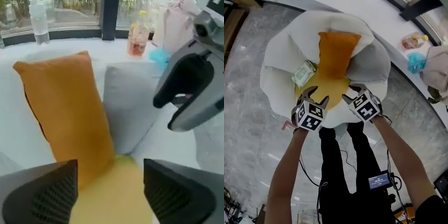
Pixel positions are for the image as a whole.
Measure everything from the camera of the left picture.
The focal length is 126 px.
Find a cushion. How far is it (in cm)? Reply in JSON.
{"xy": [63, 112], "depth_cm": 29.2}
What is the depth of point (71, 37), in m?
0.694
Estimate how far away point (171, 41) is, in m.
0.604
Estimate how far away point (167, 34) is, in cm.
61.7
